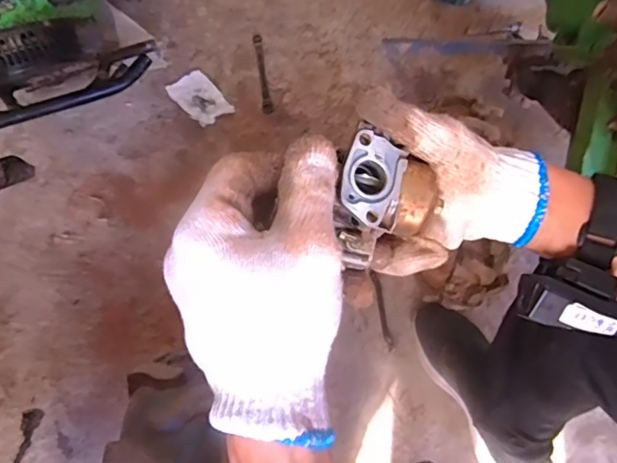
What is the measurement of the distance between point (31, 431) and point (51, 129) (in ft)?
1.792

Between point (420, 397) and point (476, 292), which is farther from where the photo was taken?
point (420, 397)

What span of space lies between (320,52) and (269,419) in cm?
102.8

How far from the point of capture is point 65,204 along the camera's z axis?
92.2 cm

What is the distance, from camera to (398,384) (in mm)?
832

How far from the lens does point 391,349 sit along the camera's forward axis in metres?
0.846

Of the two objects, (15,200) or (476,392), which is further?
(15,200)

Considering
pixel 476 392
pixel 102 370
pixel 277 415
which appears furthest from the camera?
pixel 102 370

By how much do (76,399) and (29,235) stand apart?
0.302 meters

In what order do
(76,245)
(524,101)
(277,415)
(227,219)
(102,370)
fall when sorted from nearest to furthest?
(277,415), (227,219), (102,370), (76,245), (524,101)

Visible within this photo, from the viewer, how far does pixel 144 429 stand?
0.462 metres

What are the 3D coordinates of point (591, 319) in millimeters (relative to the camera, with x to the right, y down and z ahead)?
(184, 58, 348)

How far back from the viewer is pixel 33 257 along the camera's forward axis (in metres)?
0.875

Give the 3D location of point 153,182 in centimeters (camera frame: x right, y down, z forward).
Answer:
(-28.4, -8.9, 95.1)

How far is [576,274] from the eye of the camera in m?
0.348

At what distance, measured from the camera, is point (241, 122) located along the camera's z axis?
102.8 cm

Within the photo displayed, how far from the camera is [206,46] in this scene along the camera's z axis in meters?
1.128

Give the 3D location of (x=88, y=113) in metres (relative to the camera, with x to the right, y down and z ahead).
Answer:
(-0.428, -0.230, 1.009)

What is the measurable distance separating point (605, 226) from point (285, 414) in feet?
0.850

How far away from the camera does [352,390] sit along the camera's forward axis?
0.820 m

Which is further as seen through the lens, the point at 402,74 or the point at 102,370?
the point at 402,74

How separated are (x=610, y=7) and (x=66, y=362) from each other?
86.5 cm

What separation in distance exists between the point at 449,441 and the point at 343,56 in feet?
2.572
